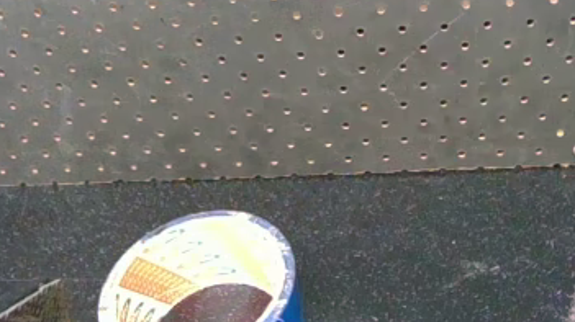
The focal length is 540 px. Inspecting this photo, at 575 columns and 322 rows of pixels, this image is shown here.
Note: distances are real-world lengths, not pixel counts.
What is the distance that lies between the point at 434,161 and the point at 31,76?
284mm

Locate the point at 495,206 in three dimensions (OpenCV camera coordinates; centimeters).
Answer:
(13.2, 2.9, 33.6)

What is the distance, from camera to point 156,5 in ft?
1.105

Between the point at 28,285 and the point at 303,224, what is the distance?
6.62 inches

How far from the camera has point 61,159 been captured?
1.339 ft

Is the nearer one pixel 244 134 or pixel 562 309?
pixel 562 309

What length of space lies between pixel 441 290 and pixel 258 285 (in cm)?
9.9

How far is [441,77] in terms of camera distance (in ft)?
1.102

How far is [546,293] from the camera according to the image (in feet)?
0.912

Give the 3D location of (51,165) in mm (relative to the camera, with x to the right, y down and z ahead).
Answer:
(-175, 3, 412)

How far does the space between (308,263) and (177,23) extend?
171mm

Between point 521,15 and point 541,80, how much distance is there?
0.152ft

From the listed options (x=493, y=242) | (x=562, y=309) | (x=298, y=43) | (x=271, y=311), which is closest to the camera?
(x=271, y=311)

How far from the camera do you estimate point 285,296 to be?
232 millimetres

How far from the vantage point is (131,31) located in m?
0.348

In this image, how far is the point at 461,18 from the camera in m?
0.315

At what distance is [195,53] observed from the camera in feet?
1.148

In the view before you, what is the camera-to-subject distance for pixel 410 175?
14.74 inches

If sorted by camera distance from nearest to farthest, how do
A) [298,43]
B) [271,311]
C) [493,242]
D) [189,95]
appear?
[271,311] < [493,242] < [298,43] < [189,95]

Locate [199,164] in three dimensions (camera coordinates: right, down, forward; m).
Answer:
(-0.063, 0.002, 0.394)

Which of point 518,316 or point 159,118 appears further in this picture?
point 159,118

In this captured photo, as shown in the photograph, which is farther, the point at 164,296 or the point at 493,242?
the point at 493,242

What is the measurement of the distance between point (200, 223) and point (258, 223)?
1.25 inches
